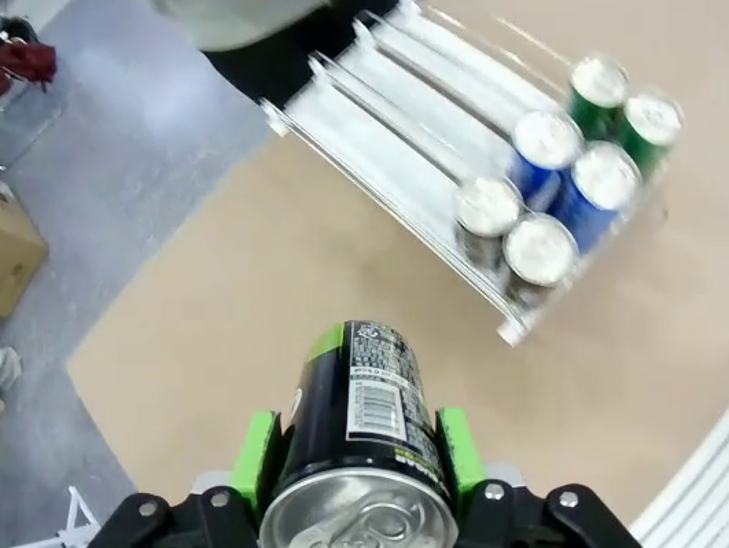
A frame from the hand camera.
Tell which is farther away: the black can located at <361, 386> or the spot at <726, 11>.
spot at <726, 11>

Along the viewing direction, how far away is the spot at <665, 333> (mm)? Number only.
419

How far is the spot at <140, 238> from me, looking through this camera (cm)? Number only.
167.3

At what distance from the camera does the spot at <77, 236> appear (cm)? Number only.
175.4

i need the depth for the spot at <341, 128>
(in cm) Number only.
54.8

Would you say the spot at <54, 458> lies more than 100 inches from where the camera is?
no

